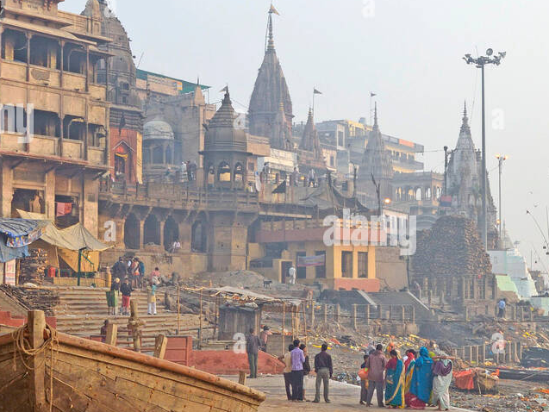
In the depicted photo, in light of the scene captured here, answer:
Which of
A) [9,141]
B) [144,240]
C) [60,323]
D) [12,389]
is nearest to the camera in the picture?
[12,389]

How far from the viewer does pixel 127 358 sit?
6.58 meters

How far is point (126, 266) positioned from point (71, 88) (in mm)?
8525

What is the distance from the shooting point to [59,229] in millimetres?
36856

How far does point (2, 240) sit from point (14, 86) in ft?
41.3

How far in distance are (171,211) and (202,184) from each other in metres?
4.84

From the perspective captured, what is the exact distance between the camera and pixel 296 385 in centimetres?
1958

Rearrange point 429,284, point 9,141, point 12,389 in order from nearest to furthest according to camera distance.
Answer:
point 12,389 < point 9,141 < point 429,284

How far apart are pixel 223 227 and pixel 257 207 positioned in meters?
2.42

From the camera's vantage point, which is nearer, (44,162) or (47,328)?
(47,328)

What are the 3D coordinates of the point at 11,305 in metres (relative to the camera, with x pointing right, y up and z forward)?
(-7.68, -2.96, 27.91)

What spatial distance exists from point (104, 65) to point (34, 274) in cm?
1801

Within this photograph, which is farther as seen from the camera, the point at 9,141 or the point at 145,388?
the point at 9,141

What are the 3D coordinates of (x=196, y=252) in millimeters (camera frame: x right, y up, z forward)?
(-4511, -2706, 54263)

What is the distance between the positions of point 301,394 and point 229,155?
3785 centimetres

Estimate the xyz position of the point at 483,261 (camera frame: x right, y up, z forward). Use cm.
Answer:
(1626, -428, 7045)

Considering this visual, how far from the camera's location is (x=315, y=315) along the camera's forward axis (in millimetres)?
46972

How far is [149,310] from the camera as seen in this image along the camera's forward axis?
33959 mm

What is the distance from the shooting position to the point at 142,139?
66.1 m

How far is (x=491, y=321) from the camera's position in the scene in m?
59.6

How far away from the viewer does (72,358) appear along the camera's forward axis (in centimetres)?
633

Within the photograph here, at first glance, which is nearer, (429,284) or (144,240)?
(144,240)

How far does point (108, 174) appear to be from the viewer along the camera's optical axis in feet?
163
